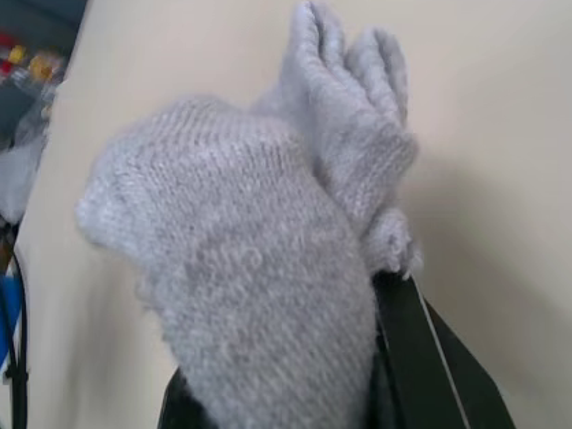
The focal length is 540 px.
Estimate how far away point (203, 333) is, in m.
0.057
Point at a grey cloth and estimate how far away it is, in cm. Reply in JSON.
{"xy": [207, 195], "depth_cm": 6.3}
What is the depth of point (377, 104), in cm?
8.5
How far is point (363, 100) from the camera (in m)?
0.082
